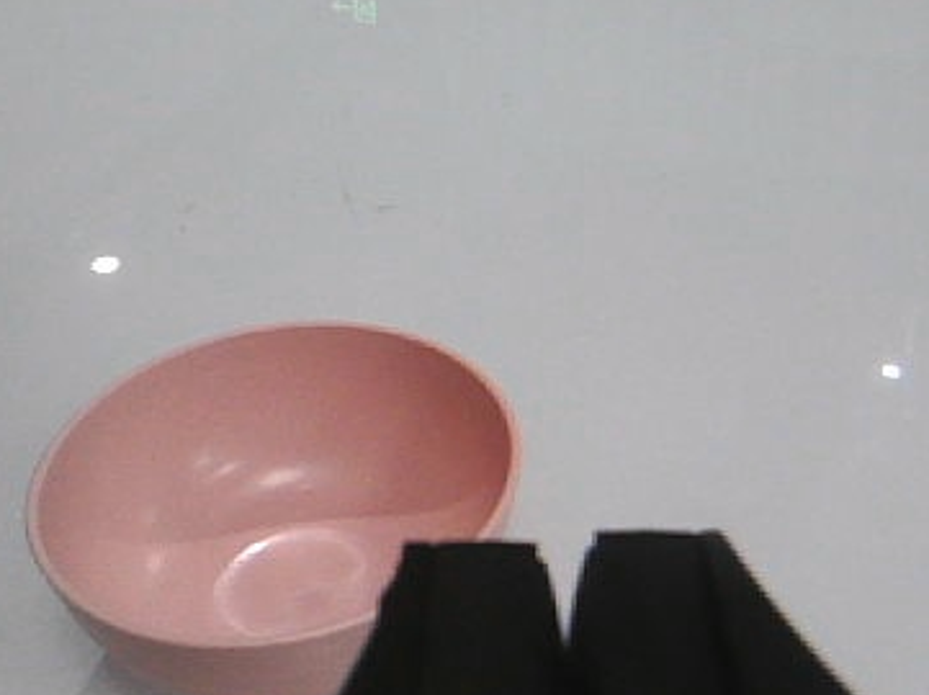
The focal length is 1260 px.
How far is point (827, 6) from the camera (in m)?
0.80
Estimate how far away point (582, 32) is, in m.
0.77
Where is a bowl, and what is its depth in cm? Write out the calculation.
Position in the image: (225, 510)
Opposite edges: (107, 649), (423, 342)
Size in pixels = sqrt((423 - 107)**2 + (649 - 342)**2) = 441 px
Real size ~ 13.4 cm
Depth = focal length * real size / size in pixels = 1260 * 13.4 / 441 = 38.3 cm
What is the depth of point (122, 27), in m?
0.79
